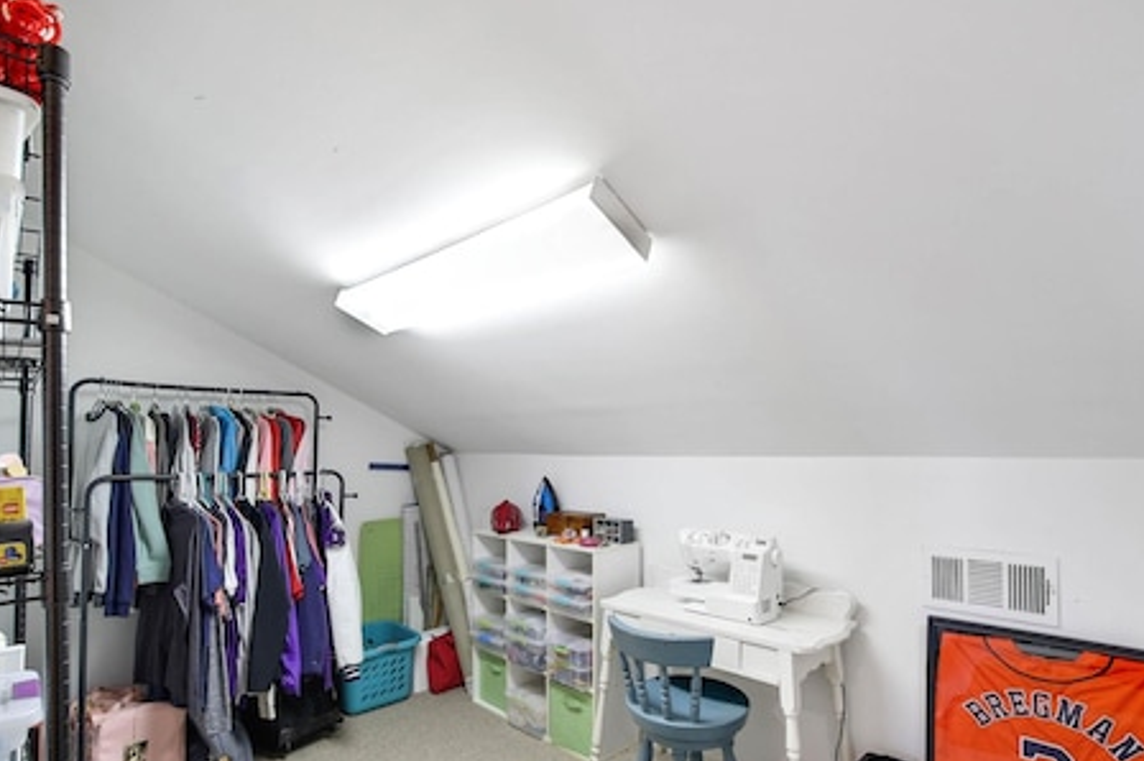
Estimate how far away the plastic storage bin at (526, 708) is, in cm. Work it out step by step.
Opposite edges: (510, 670), (543, 739)
Real size ~ 39.7 cm
Size in pixels = sqrt((543 - 510)**2 + (739 - 670)**2) = 76 px
Focal length ~ 620 px
Distance from the camera = focal length * real size / size in pixels = 620 * 39.7 / 76 = 323.9 cm
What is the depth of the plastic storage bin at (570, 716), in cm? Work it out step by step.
Opposite edges: (571, 687), (570, 751)
Real size ~ 30.9 cm
Size in pixels = sqrt((571 - 570)**2 + (751 - 687)**2) = 64 px
Distance from the camera = focal length * real size / size in pixels = 620 * 30.9 / 64 = 299.3 cm
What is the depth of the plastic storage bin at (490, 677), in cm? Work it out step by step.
Opposite edges: (479, 646), (504, 718)
Real size ~ 43.3 cm
Size in pixels = sqrt((504 - 479)**2 + (718 - 646)**2) = 76 px
Distance from the camera = focal length * real size / size in pixels = 620 * 43.3 / 76 = 353.2 cm
